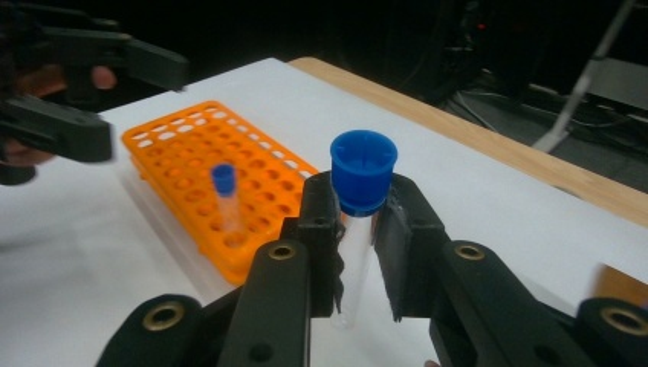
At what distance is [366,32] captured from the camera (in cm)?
155.1

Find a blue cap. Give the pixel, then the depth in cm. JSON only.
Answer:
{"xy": [362, 170], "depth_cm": 6.9}

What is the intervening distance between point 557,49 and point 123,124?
6.792ft

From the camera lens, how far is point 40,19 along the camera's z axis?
203 mm

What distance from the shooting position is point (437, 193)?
37.3 cm

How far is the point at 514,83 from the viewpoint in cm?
159.4

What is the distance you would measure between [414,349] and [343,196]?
217 mm

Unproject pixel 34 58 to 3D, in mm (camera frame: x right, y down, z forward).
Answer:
(-171, -73, 195)

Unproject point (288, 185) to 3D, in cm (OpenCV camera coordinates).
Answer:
(-3.3, 0.3, 31.5)

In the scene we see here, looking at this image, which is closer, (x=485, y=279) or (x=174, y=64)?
(x=485, y=279)

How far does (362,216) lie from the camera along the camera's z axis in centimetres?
8.1

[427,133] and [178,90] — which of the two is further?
[427,133]

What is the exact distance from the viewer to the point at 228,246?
0.839 ft

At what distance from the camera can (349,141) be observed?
0.07 metres

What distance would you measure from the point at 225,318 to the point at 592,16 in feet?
6.88

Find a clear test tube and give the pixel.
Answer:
[352, 265]

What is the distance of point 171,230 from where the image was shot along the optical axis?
1.086 ft

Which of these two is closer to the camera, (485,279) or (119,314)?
(485,279)

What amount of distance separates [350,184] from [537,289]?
0.29m
